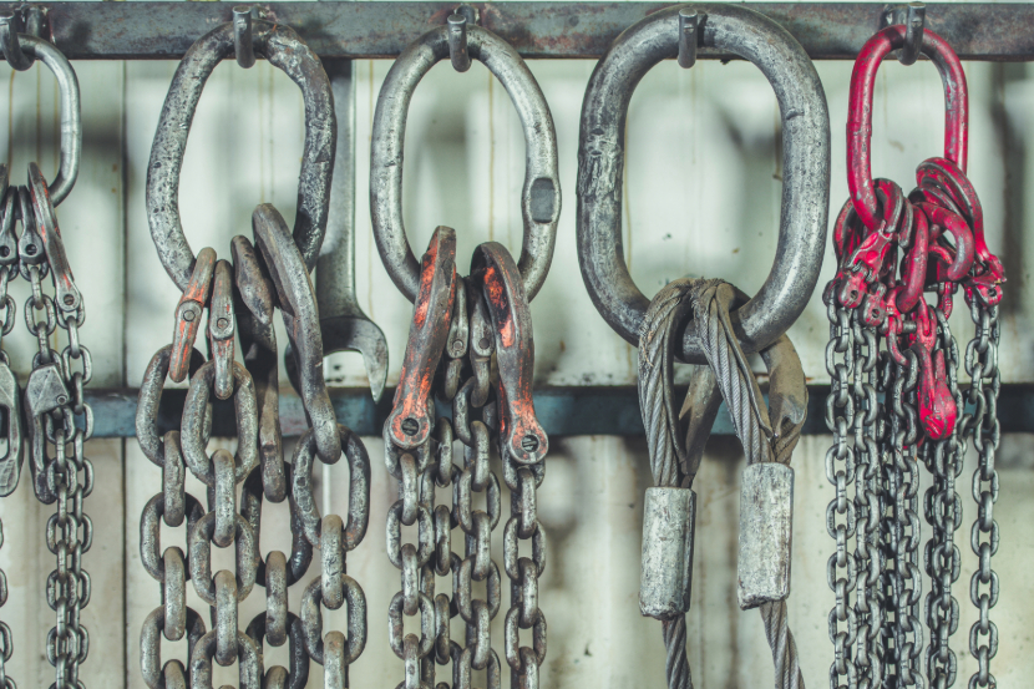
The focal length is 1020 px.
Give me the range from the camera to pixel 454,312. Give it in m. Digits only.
1.011
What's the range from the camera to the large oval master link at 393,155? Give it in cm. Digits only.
105.2
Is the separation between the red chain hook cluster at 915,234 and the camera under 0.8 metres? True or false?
false
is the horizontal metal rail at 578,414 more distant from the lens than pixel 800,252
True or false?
true
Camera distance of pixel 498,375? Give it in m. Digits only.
1.021
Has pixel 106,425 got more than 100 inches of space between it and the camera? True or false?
false
